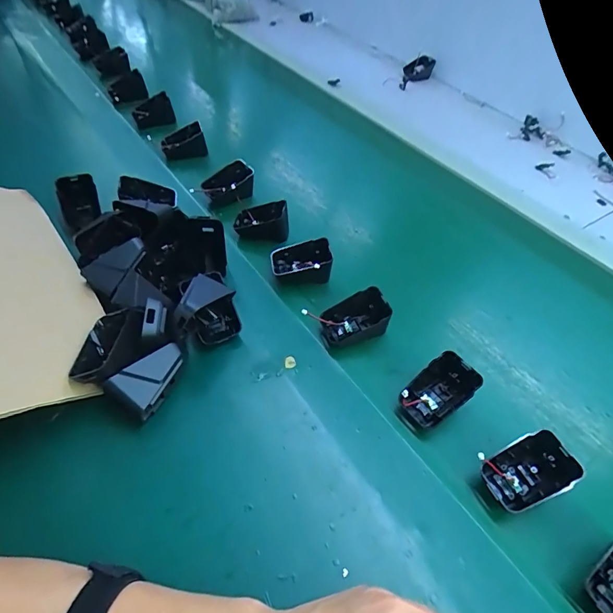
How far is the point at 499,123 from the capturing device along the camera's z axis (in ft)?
2.736

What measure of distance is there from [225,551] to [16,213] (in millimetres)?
459

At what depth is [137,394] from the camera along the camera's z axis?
33.8 cm

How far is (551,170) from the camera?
2.337 ft

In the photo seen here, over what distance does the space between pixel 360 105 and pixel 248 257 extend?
483 mm

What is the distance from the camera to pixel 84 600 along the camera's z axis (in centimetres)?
23.4

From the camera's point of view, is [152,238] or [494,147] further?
[494,147]

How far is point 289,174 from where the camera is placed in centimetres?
64.3

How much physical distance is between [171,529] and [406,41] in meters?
1.244

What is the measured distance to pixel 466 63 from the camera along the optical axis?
909 millimetres

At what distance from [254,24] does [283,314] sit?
1023 mm

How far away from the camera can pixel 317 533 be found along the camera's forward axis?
308mm

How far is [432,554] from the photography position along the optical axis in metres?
0.304

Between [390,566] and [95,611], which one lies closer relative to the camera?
[95,611]

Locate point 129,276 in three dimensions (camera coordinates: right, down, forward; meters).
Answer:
(-0.181, -0.031, 0.423)

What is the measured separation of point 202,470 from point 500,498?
24.1 cm

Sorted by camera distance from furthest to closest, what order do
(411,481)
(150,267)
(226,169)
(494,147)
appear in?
1. (494,147)
2. (226,169)
3. (150,267)
4. (411,481)

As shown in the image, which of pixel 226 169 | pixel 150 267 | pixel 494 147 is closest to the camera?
pixel 150 267

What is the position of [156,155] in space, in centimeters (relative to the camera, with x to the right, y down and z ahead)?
(-24.0, -24.2, 66.3)

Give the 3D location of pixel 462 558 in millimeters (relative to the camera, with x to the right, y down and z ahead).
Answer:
(113, 184, 302)

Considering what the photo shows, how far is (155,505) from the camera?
1.053ft

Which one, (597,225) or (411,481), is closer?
(411,481)

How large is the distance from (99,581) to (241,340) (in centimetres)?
21.8
